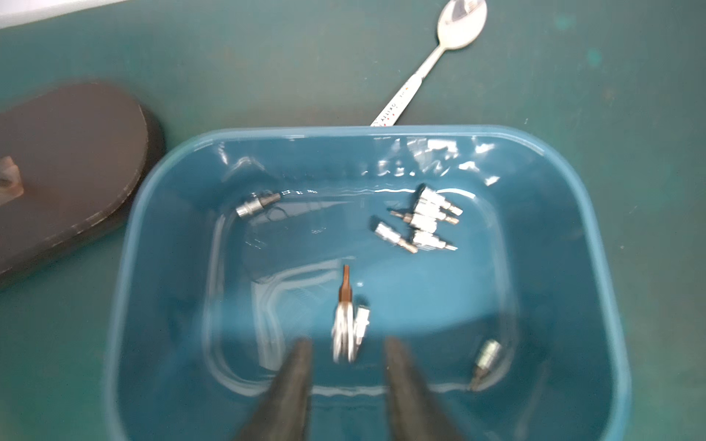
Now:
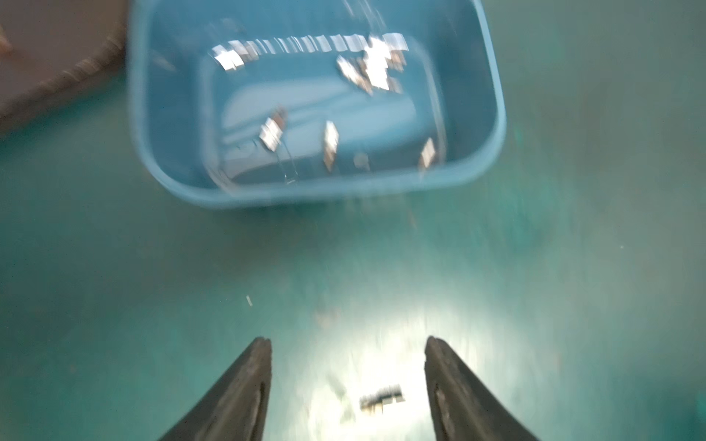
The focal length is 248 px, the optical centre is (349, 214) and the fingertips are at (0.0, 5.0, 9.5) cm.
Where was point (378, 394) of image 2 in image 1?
out of view
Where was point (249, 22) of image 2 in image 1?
[276, 175]
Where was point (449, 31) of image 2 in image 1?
[531, 206]
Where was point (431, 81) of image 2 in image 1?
[497, 242]
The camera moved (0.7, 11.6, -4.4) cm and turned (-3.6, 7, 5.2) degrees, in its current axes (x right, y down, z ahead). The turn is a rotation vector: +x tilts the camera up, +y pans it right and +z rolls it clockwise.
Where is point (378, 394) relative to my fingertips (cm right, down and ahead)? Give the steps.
Match in image 1: out of view, so can't triangulate
Estimated depth ≈ 19.7 cm
Right of the camera ≈ 2.3 cm
Down from the camera ≈ 13.4 cm
From the fingertips = (right, down, depth) - fingertips = (2.3, 13.4, 19.7) - (0.0, 5.0, 9.5) = (2.3, 8.4, 10.2) cm
Between the fingers? no
